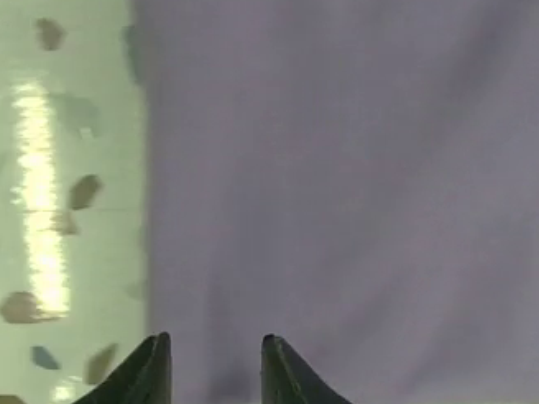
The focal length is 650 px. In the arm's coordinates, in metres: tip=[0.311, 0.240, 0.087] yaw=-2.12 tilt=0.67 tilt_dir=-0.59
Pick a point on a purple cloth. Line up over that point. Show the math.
Purple cloth: at (439, 91)
Going straight down, the gripper lands at: (210, 280)
Offset right in the picture: about 0.075 m
Offset up in the picture: about 0.063 m
Picture right, in the arm's axes = (cos(yaw), sin(yaw)) = (cos(-2.12), sin(-2.12)) = (-0.522, -0.853)
Picture up, in the arm's axes = (-sin(yaw), cos(yaw)) = (0.853, -0.522)
Move = offset right * picture right + offset up * picture up = 0.075 * (-0.522, -0.853) + 0.063 * (0.853, -0.522) = (0.015, -0.097) m
Target = tip + move = (0.311, 0.240) + (0.015, -0.097) = (0.326, 0.143) m
Length of the move = sqrt(0.015^2 + (-0.097)^2) = 0.098 m
Lined up before the move (within 0.02 m)? 0.098 >= 0.02, so no
